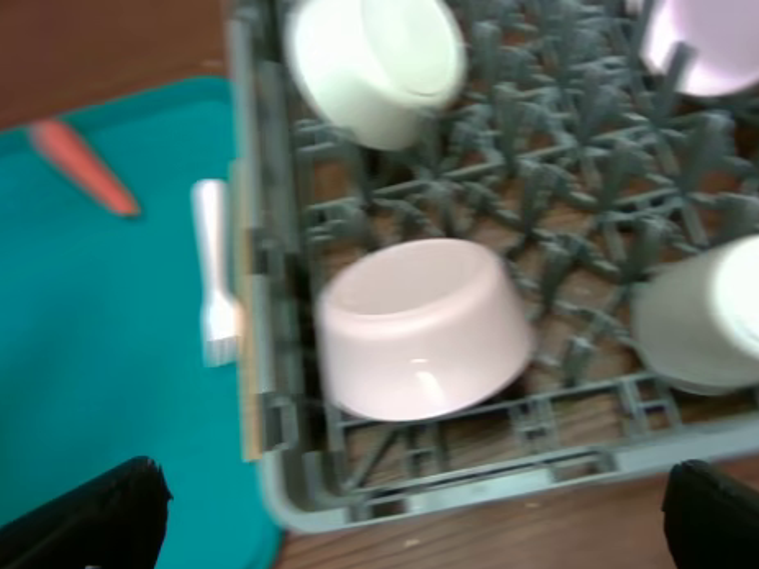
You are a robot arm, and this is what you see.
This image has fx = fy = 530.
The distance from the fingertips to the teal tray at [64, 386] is 16.3in.
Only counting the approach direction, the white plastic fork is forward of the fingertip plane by 11.2in.
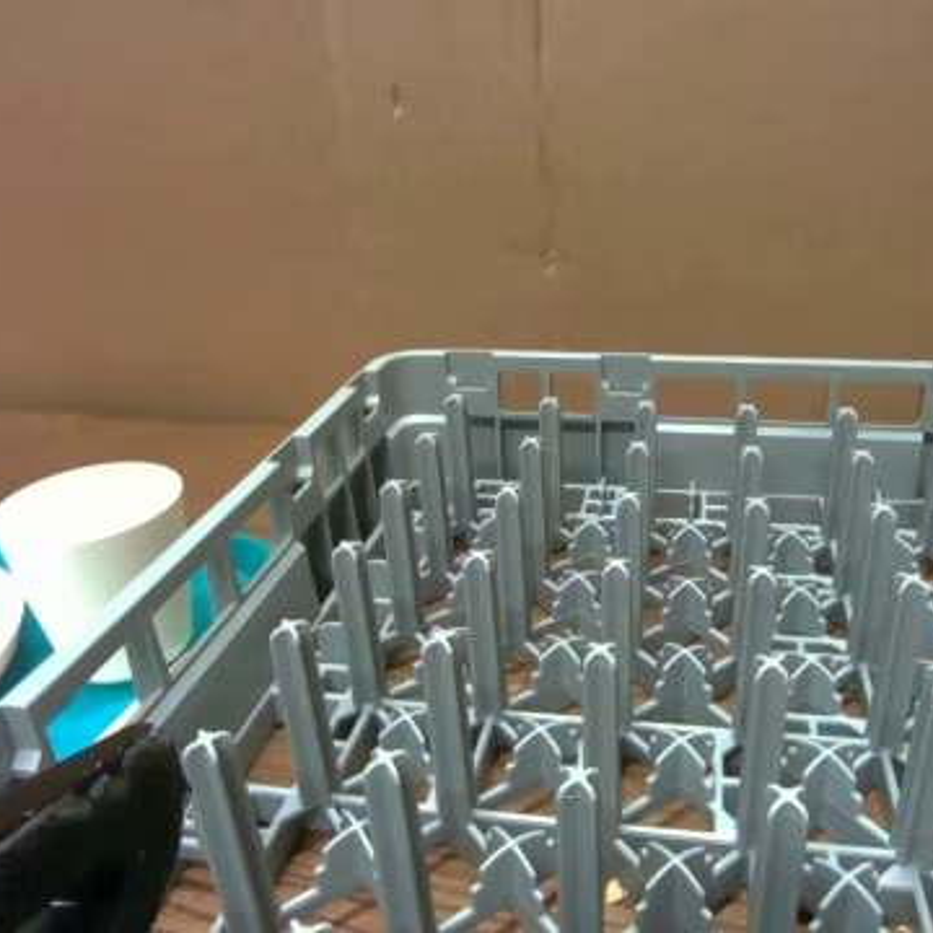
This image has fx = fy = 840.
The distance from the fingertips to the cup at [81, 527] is 13.4in.
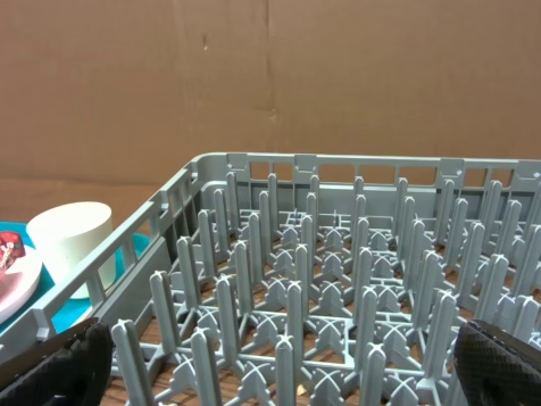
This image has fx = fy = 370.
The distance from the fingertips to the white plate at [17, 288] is 15.9in.
